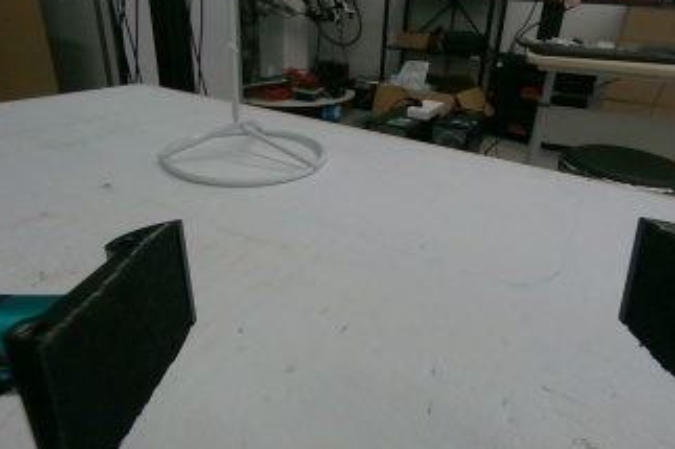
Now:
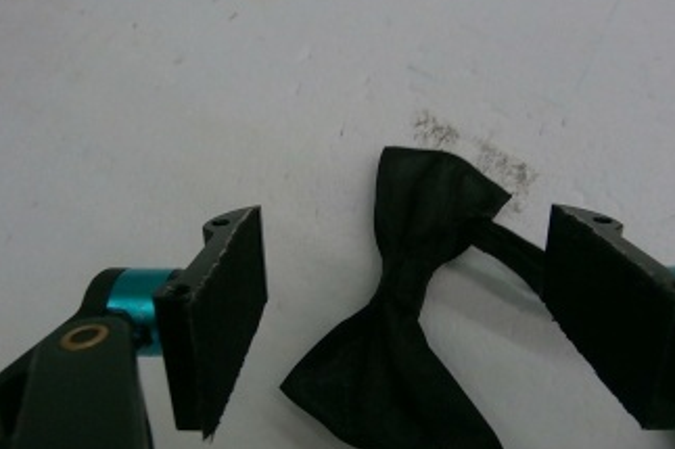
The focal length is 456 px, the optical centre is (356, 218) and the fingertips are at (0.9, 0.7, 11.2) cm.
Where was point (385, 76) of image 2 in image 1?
[521, 397]
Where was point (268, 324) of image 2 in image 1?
out of view
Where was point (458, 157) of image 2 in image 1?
out of view
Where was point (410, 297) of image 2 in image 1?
out of view
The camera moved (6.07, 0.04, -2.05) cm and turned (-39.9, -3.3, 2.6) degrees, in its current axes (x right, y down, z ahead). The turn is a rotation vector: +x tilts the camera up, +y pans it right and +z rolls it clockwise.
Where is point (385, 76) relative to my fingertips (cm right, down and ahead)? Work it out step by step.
Match in image 1: (521, 397)
Lens distortion: small
Corrected for the turn = (521, 397) rotated by (39.9, 3.3, -2.6) degrees = (550, 57)
Parallax in x = 550 - 385 = 165 px
Pixels from centre = 550 - 356 = 194 px
Depth = (focal length * move right - pixels from centre * move ahead) / parallax = (456 * 6.07 - 194 * (-2.05)) / 165 = (2767.92 - (-397.7)) / 165 = 3165.62 / 165 = 19.2 cm
Right of the camera = (x - centre x) * depth / focal length = (385 - 356) * 19.2 / 456 = 1.2 cm
Down from the camera = (y - centre y) * depth / focal length = (76 - 218) * 19.2 / 456 = -6.0 cm
From the fingertips = (right, down, depth) - fingertips = (1.2, -6.0, 19.2) - (0.9, 0.7, 11.2) = (0.3, -6.7, 8.0) cm
Between the fingers? no
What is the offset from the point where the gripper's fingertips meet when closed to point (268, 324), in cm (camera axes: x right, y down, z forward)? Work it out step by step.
Match in image 1: out of view, so can't triangulate
Estimated depth ~ 15.1 cm
Right of the camera = (x - centre x) * depth / focal length = (268 - 356) * 15.1 / 456 = -2.9 cm
Down from the camera = (y - centre y) * depth / focal length = (324 - 218) * 15.1 / 456 = 3.5 cm
From the fingertips = (right, down, depth) - fingertips = (-2.9, 3.5, 15.1) - (0.9, 0.7, 11.2) = (-3.8, 2.8, 3.9) cm
Between the fingers? no
